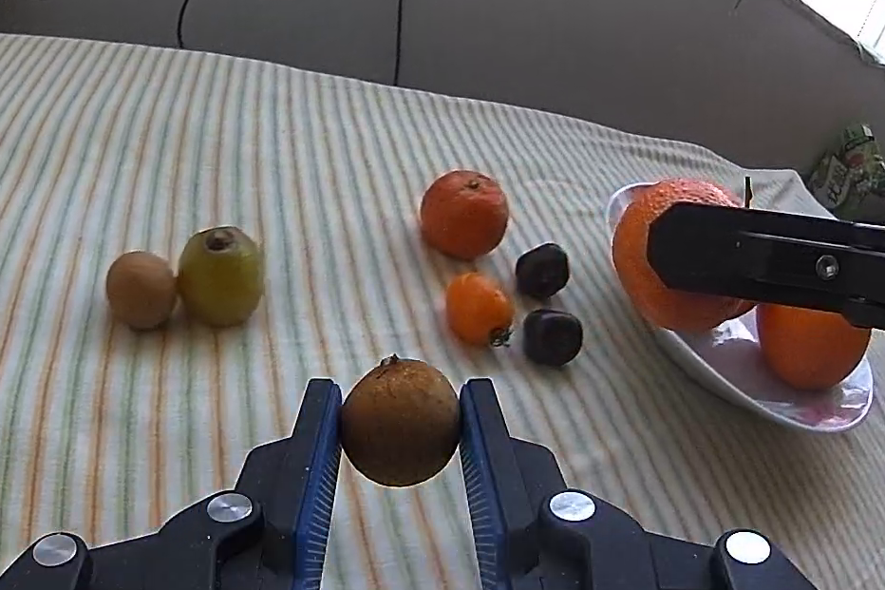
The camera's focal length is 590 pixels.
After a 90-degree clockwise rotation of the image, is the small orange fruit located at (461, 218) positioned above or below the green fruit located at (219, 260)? below
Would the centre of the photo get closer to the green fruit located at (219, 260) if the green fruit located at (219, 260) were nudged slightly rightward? yes
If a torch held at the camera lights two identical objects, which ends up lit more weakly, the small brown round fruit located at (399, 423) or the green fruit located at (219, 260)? the green fruit
